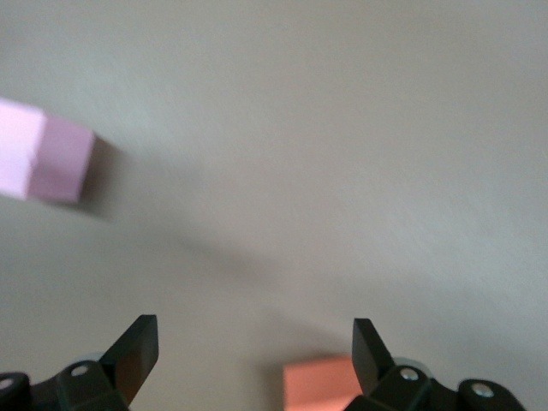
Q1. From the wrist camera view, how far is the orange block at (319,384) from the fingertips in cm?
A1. roughly 12.6 centimetres

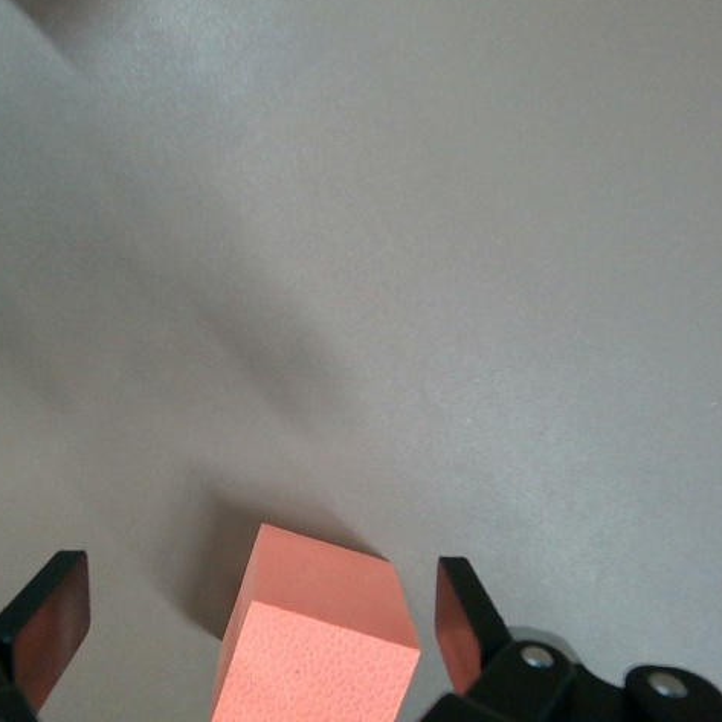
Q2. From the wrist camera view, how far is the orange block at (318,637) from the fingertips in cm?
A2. roughly 4.3 centimetres

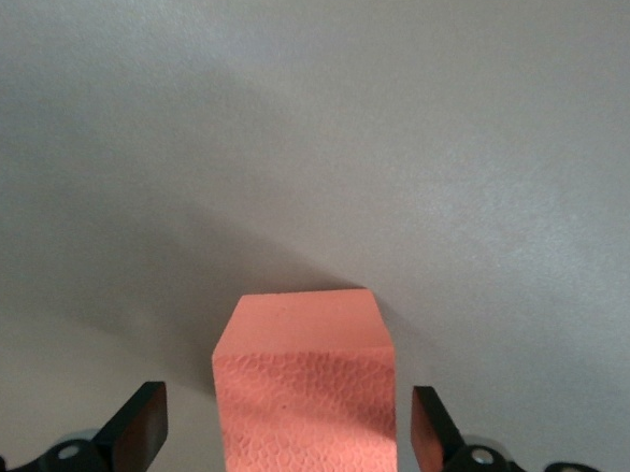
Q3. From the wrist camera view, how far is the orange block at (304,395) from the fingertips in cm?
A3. roughly 3.7 centimetres

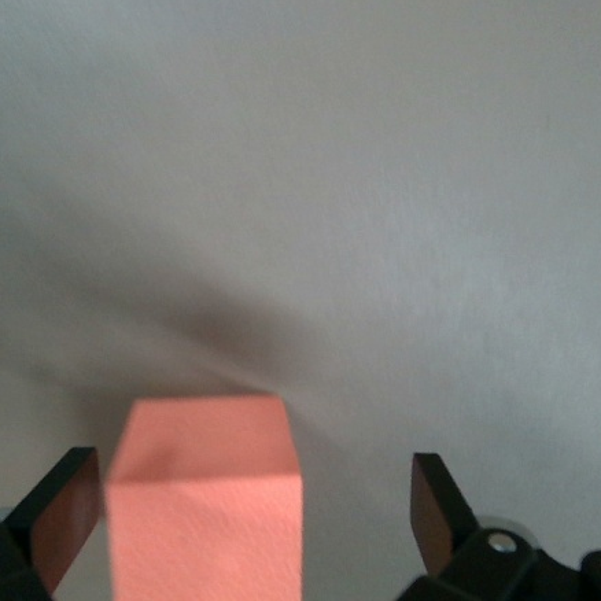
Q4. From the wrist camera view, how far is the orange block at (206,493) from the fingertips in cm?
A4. roughly 1.6 centimetres

